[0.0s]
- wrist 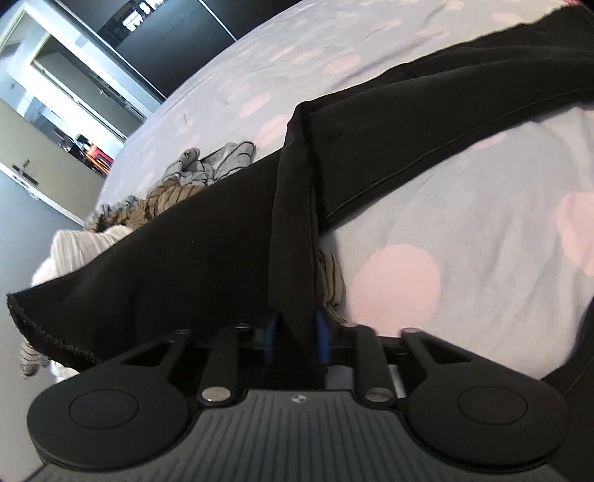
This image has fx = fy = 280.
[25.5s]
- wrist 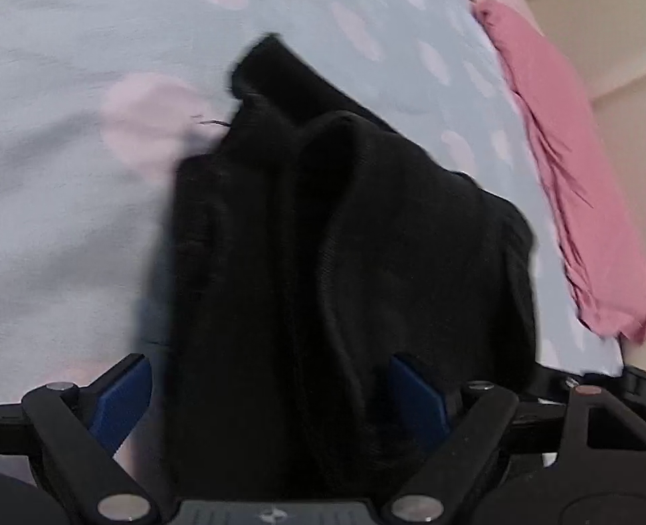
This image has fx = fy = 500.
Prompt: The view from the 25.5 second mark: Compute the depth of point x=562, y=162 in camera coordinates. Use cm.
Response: 83.6 centimeters

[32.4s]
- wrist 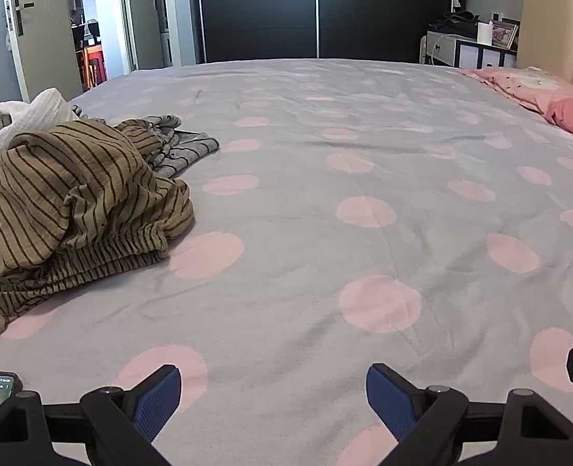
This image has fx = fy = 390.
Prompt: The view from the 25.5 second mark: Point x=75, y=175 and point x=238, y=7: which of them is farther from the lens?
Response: point x=238, y=7

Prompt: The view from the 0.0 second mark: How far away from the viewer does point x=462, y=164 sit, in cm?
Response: 17.1 centimeters

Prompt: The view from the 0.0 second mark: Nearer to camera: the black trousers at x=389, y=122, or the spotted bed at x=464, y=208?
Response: the spotted bed

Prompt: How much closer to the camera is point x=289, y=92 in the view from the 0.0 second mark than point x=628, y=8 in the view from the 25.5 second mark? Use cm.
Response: 71.3 centimeters

